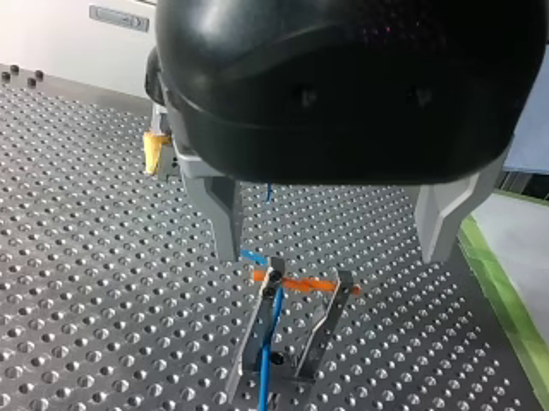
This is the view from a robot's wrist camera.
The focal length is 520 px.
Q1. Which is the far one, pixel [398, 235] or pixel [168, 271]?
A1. Of pixel [398, 235] and pixel [168, 271], the one farther from the camera is pixel [398, 235].

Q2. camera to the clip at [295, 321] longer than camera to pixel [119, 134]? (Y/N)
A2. N

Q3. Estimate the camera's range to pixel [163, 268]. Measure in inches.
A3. From the viewpoint of this photo, pixel [163, 268] is 16.5 inches away.

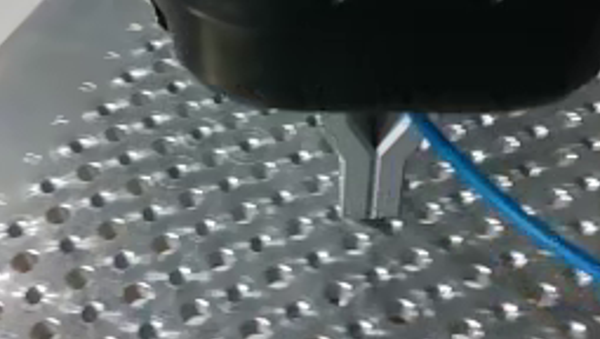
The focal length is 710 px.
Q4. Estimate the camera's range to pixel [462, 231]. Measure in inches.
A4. From the viewpoint of this photo, pixel [462, 231] is 9.4 inches away.

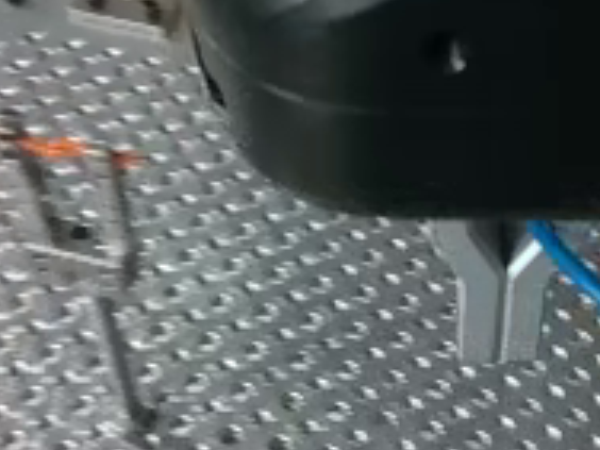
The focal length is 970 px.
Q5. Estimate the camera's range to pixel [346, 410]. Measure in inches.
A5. From the viewpoint of this photo, pixel [346, 410] is 15.9 inches away.

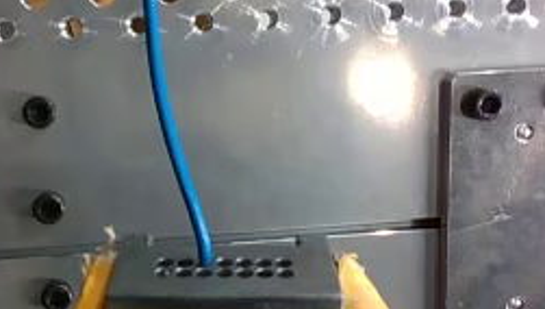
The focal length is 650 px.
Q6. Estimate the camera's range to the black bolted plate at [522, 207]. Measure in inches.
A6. From the viewpoint of this photo, the black bolted plate at [522, 207] is 8.9 inches away.

